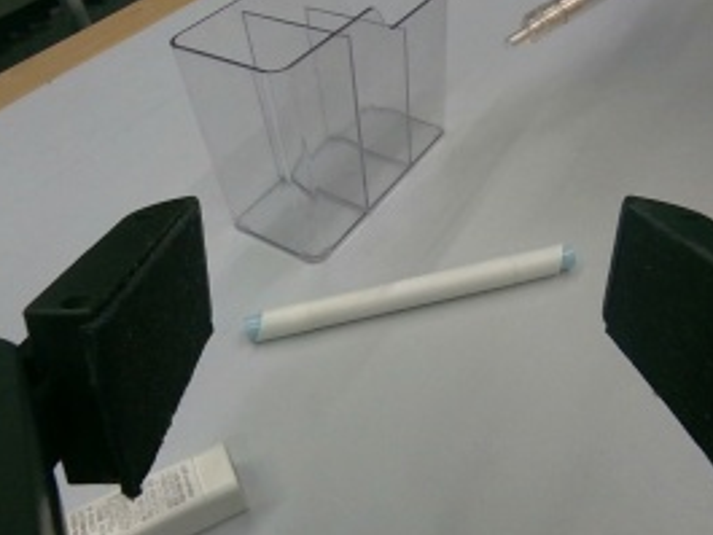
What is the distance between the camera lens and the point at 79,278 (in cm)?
7.9

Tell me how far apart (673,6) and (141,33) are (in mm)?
413

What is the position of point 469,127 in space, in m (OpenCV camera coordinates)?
(0.067, -0.083, 0.345)

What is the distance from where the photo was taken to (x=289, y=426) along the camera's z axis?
0.744ft

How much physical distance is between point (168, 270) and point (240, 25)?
0.665 ft

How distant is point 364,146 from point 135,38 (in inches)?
11.83

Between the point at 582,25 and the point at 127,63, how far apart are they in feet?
1.112

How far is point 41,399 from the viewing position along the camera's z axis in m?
0.072

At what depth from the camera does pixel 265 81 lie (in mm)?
212

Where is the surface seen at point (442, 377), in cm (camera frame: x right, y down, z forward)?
(3.4, 4.4, 23.3)

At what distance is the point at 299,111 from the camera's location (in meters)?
0.225

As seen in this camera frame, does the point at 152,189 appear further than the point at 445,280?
Yes

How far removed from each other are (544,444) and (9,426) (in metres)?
0.188

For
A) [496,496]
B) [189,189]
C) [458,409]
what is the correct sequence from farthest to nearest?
[189,189]
[458,409]
[496,496]

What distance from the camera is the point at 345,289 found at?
0.888 feet

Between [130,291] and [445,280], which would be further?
[445,280]

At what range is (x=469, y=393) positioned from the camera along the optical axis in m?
0.227

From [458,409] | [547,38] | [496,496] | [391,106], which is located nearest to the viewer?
[496,496]

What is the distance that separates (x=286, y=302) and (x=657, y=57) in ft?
0.971

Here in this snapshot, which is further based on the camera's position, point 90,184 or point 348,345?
point 90,184

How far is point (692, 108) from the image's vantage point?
1.094 feet

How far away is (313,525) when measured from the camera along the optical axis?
200mm

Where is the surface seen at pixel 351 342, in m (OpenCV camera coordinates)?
(-0.002, 0.032, 0.250)
